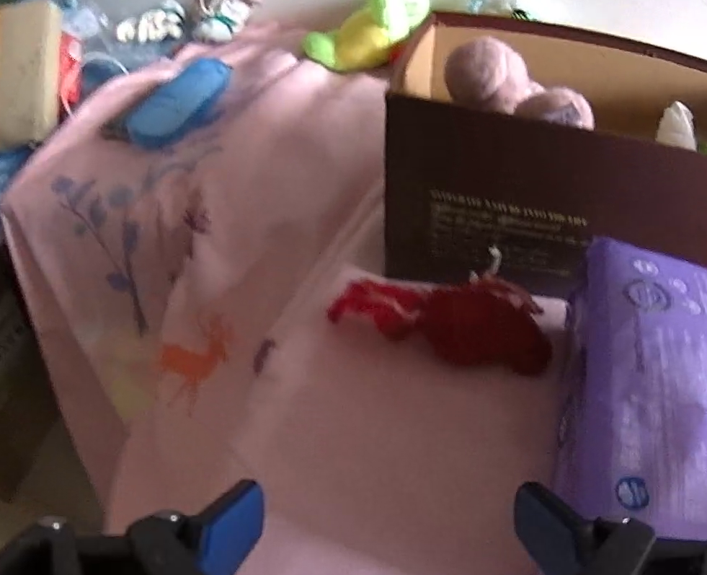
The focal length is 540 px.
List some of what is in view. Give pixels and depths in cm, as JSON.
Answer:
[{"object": "purple soft pack", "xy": [687, 386], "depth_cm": 15.3}, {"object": "green-yellow plush", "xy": [370, 29], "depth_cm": 56.6}, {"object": "dark brown cardboard box", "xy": [630, 220], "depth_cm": 22.6}]

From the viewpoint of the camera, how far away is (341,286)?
0.948 ft

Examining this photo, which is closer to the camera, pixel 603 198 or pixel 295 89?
pixel 603 198

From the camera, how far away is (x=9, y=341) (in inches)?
38.95

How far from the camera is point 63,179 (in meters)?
0.473

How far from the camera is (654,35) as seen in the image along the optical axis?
581 mm

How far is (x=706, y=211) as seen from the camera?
0.689 feet

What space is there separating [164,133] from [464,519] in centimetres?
44.0

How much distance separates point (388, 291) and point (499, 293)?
1.98 inches

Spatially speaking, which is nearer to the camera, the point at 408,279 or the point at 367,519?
the point at 367,519

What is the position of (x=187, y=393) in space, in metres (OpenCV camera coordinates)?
(-0.110, 0.067, 0.335)

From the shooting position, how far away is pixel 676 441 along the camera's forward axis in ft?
0.453

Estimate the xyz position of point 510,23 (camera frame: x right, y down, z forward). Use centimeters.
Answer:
(11.6, -20.8, 36.7)

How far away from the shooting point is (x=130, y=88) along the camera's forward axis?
1.915 ft

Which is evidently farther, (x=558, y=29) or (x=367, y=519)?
(x=558, y=29)

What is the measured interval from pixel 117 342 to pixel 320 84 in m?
0.342

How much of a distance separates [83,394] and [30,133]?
1.019ft

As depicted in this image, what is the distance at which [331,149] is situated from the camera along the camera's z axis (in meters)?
0.449
